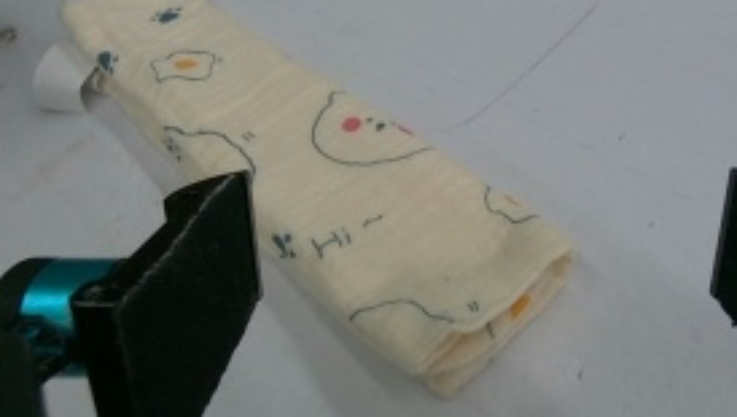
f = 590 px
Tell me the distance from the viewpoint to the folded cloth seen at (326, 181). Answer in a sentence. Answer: The folded cloth seen at (326, 181) sits 22.1 centimetres from the camera.
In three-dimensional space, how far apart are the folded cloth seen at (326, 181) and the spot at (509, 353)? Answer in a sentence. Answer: The folded cloth seen at (326, 181) and the spot at (509, 353) are 9.0 centimetres apart.
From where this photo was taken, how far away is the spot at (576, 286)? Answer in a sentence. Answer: The spot at (576, 286) lies at roughly 19.4 centimetres from the camera.
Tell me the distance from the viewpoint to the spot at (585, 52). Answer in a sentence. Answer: The z-distance from the camera to the spot at (585, 52) is 25.8 centimetres.
